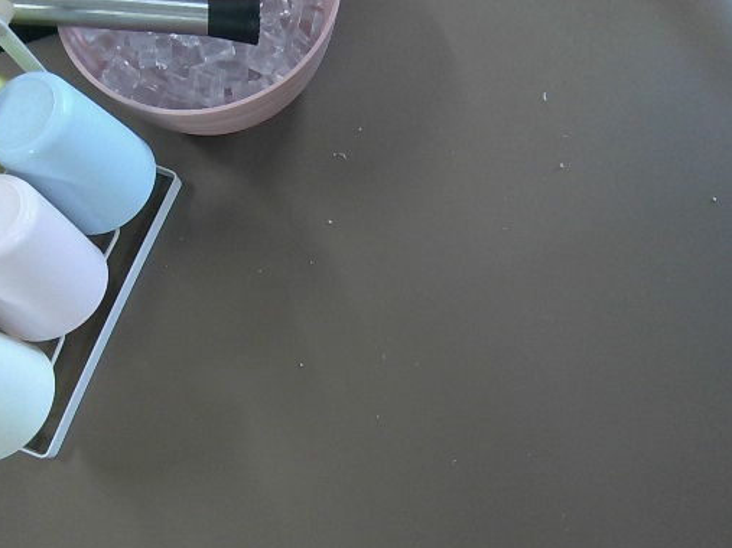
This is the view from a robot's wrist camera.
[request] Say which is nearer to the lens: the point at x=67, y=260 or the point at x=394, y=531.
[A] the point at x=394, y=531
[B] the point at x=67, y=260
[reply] [B] the point at x=67, y=260
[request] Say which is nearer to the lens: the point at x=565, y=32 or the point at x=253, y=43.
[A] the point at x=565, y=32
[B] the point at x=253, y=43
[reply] [B] the point at x=253, y=43
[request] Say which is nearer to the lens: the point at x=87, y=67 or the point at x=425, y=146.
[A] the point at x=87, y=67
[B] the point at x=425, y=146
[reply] [A] the point at x=87, y=67
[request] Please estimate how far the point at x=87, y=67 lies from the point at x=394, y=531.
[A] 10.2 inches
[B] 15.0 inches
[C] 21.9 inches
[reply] [B] 15.0 inches
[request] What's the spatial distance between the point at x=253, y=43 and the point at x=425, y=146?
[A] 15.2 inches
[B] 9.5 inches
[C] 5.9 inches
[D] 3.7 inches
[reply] [C] 5.9 inches
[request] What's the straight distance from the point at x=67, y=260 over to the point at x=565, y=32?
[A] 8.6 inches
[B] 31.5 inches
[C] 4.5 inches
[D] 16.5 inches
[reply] [D] 16.5 inches
